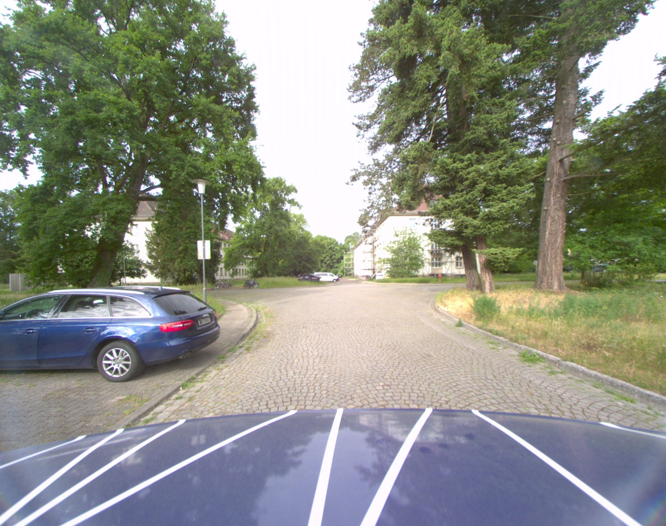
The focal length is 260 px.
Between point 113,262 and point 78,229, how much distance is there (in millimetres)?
4966

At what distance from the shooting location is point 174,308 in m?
4.61

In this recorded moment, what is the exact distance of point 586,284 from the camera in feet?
47.5

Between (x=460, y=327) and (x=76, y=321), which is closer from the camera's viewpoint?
(x=76, y=321)

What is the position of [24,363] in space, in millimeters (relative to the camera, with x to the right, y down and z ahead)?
(-4602, 1512, 4001)

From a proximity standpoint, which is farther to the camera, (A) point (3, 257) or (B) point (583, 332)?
(A) point (3, 257)

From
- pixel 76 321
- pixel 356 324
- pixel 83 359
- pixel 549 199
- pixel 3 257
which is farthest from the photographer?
pixel 3 257

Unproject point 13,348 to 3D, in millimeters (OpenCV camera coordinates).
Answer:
(-4764, 1281, 4016)

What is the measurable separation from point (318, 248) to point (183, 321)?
66522mm

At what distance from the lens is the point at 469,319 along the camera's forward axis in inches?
337

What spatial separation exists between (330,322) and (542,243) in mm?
10153

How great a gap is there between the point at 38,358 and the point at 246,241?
50202 millimetres

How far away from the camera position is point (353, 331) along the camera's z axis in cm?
752

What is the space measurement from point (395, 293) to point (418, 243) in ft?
79.3

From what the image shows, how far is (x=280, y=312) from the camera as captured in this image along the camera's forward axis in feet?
39.2

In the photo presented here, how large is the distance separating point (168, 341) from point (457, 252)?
1288 cm

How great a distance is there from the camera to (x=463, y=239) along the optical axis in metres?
12.3

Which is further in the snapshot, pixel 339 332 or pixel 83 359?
pixel 339 332

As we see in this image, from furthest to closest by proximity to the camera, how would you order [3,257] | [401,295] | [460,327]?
[3,257] → [401,295] → [460,327]

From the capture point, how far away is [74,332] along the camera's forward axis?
4099mm

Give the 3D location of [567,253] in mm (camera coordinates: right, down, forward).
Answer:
(9896, -386, 10804)

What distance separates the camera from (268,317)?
1107cm

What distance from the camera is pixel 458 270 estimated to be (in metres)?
46.6
